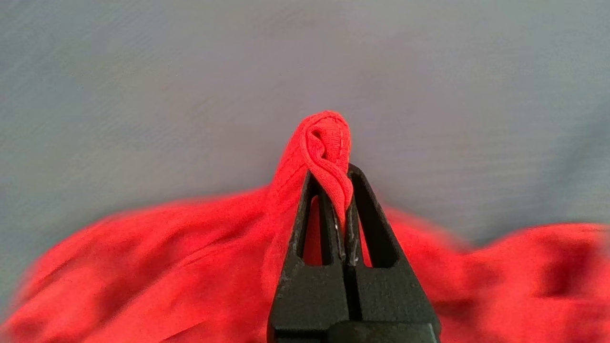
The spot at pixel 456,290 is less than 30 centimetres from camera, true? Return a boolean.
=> true
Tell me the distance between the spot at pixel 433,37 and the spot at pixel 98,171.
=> 0.198 metres
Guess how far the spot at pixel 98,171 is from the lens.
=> 0.147 metres
